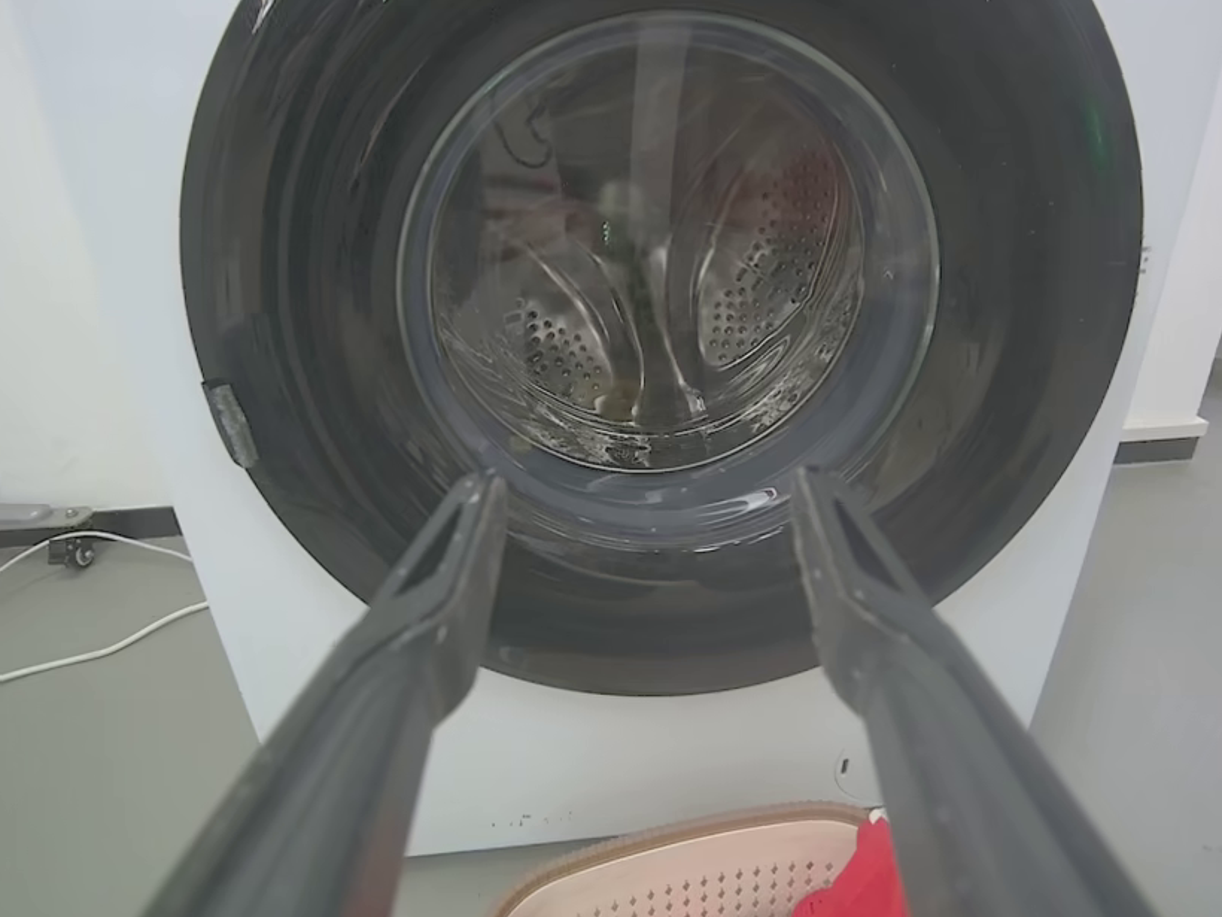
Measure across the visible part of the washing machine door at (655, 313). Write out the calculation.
Actual size ≈ 48.9 cm
Endpoints: (188, 313), (1130, 313)
Apparent size = 1130 − 188 = 942 px
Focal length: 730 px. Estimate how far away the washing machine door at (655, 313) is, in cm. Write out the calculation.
Depth = focal length × actual size ÷ apparent size = 730 × 48.9 ÷ 942 = 37.9 cm
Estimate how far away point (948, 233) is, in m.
0.391
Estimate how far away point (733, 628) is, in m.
0.474
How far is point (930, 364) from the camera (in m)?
0.427
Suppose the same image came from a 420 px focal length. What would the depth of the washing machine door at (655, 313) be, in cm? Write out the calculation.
Depth = focal length × actual size ÷ apparent size = 420 × 48.9 ÷ 942 = 21.8 cm
